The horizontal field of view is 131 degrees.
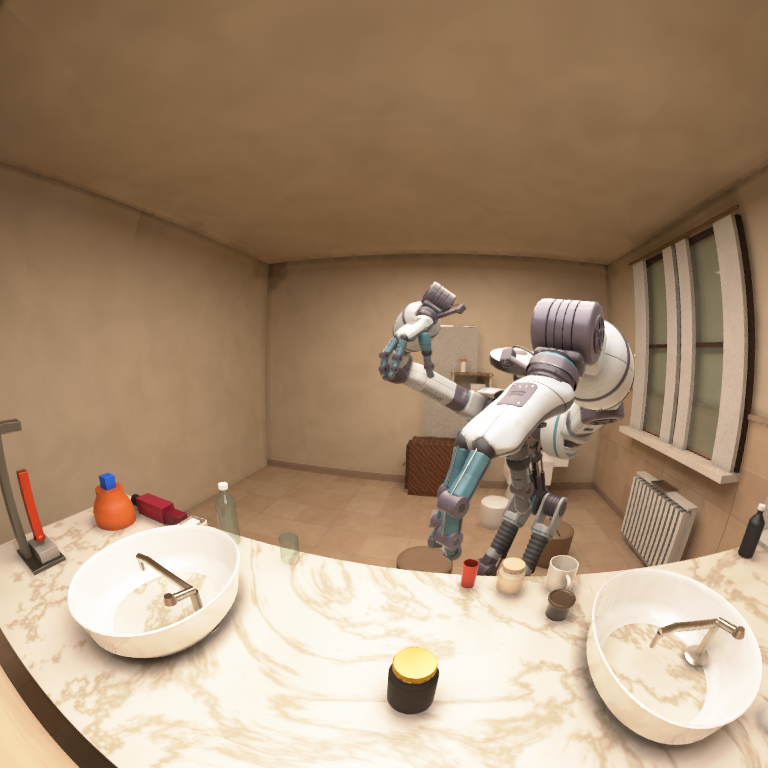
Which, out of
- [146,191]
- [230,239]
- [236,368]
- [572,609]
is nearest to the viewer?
[572,609]

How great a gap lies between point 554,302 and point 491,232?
2.88 m

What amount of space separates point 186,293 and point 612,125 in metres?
3.42

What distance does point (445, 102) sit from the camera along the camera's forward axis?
1.14 m

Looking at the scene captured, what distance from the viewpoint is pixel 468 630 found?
636mm

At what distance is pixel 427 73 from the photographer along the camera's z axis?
3.115ft

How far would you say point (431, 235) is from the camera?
3.03m

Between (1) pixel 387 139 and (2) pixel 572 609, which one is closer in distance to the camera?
(2) pixel 572 609

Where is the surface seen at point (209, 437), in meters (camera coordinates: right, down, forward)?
(-1.808, 0.554, 3.135)

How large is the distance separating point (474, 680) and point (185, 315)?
326.2 centimetres

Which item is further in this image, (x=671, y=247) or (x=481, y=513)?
(x=481, y=513)

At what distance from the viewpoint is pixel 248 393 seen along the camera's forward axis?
12.606 ft

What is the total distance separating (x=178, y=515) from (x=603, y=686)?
133.6 cm

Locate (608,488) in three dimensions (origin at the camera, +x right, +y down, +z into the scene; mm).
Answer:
(2453, 1142, 2985)

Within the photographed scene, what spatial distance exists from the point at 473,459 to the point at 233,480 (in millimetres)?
3857

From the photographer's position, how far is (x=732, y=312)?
1.18m

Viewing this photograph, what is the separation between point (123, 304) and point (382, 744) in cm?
286.9

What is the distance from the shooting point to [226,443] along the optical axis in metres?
3.42

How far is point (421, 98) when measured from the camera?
1122mm

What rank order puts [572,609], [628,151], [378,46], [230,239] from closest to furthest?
[572,609] < [378,46] < [628,151] < [230,239]

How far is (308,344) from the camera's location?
403.4 cm

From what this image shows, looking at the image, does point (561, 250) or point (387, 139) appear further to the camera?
point (561, 250)

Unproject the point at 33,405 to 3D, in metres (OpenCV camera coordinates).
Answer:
(-2.185, 0.134, 1.272)
